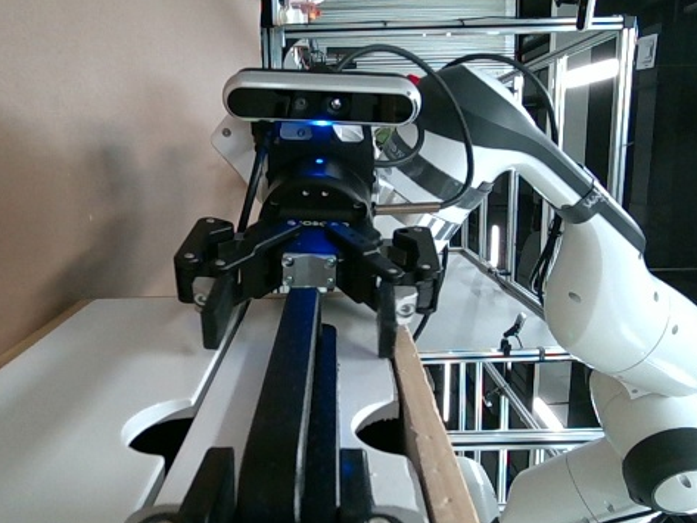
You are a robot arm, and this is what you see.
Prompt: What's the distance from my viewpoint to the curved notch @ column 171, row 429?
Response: It's about 21.6 cm away.

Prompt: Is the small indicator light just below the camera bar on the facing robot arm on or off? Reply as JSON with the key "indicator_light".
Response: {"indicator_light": "on"}

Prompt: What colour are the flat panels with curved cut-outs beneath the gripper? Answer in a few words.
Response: White or off-white

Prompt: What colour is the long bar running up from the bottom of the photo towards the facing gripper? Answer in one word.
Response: Black

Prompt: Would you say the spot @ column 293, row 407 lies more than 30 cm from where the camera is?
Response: nope

